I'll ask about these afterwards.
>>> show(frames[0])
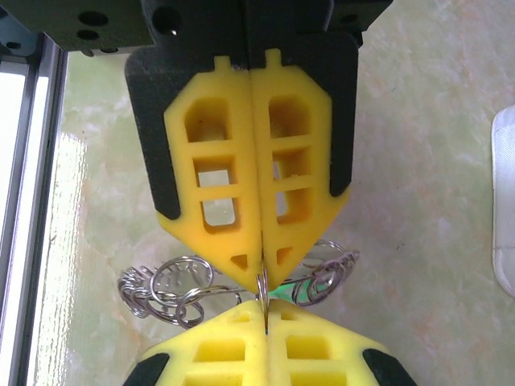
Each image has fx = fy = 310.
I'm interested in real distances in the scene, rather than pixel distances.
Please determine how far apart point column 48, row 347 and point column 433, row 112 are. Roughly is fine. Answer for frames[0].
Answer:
Roughly 465 millimetres.
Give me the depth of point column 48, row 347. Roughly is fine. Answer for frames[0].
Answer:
Roughly 236 millimetres.
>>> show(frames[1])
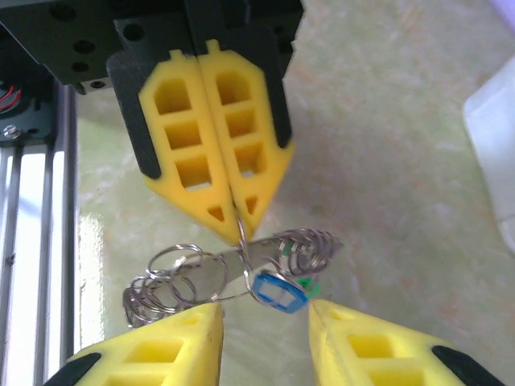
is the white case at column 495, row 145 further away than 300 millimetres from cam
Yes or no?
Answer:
Yes.
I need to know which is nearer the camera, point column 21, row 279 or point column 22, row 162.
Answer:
Point column 21, row 279.
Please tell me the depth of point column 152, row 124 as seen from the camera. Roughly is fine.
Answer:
Roughly 95 millimetres.
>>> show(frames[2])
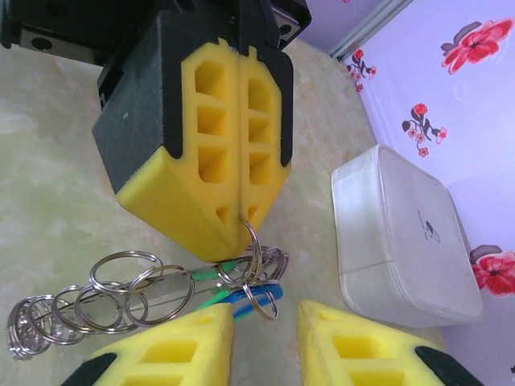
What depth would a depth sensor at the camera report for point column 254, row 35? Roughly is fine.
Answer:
Roughly 103 millimetres.
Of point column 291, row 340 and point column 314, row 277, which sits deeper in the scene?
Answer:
Point column 314, row 277.
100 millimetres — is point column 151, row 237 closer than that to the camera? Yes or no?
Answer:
No.
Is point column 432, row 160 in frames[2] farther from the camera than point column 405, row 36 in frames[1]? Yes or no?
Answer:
Yes.
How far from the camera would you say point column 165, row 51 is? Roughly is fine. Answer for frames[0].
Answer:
Roughly 66 millimetres.
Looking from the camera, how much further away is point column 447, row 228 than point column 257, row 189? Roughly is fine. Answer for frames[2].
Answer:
Roughly 421 millimetres.
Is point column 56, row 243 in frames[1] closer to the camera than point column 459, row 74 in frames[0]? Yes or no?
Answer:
Yes.
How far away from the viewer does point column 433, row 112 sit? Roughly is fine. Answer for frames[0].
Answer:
Roughly 391 millimetres.
